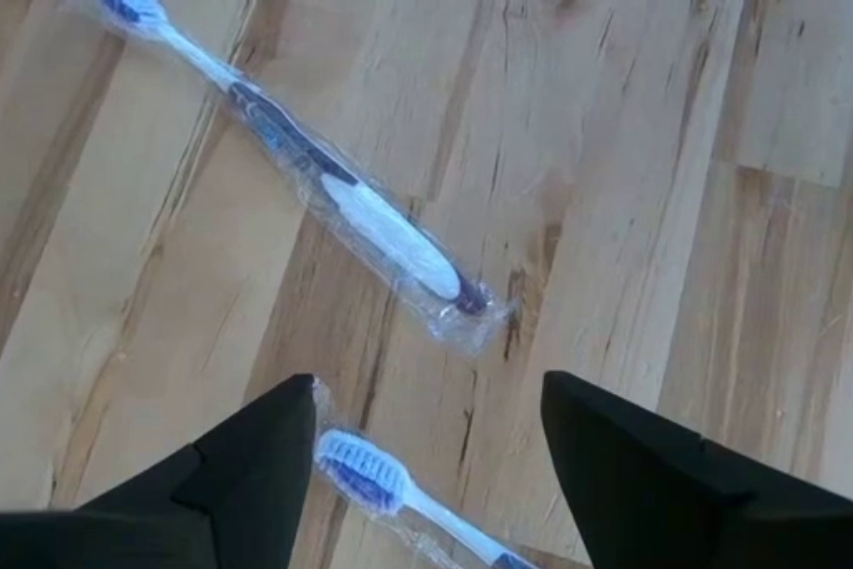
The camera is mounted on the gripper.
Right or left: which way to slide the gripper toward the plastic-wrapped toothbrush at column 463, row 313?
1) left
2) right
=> 2)
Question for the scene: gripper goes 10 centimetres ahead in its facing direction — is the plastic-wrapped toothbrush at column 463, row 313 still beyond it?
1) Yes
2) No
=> 2)
